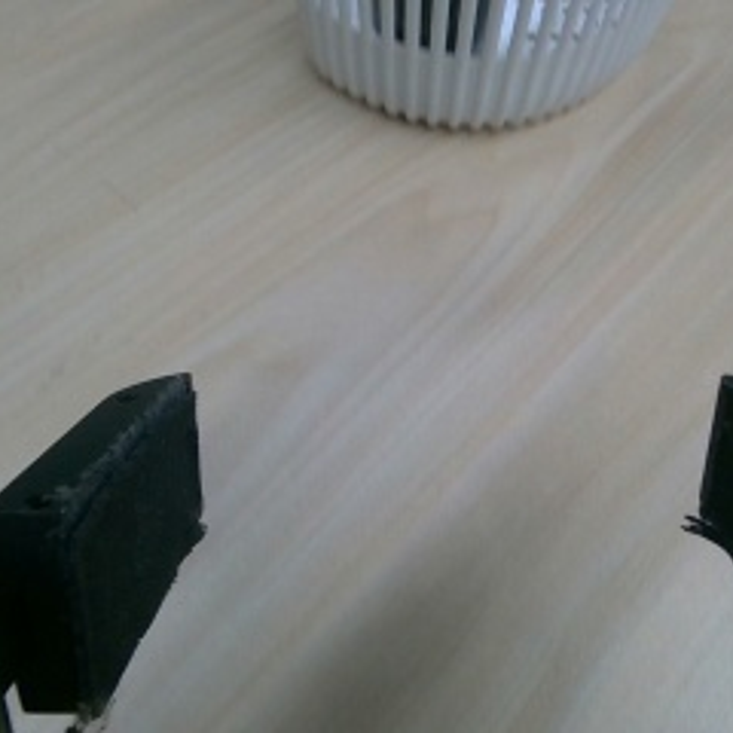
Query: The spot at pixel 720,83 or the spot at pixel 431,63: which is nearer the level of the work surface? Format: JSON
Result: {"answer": "spot at pixel 720,83"}
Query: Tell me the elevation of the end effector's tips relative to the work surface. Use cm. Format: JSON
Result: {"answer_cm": 5.6}
